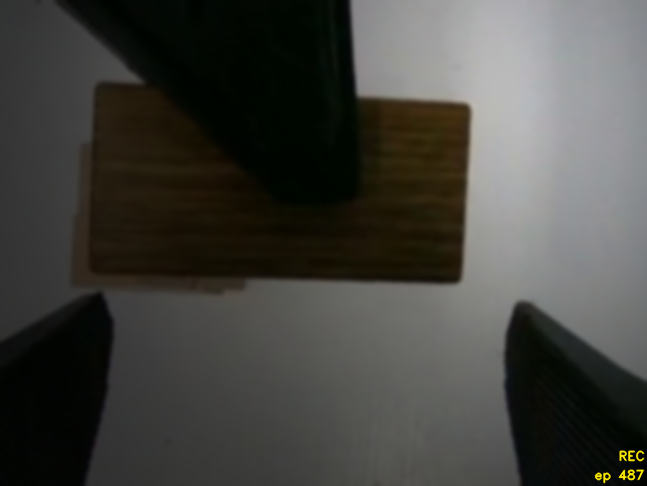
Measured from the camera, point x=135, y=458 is 0.470 m away.
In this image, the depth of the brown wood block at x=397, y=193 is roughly 0.139 m.
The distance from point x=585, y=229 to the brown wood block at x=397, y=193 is 0.305 m.
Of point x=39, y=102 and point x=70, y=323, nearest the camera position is point x=70, y=323.
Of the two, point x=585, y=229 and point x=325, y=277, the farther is point x=585, y=229.
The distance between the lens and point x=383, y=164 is 0.138 m.
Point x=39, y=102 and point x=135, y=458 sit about 0.210 m from each other.
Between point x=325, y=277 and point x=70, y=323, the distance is 0.039 m.
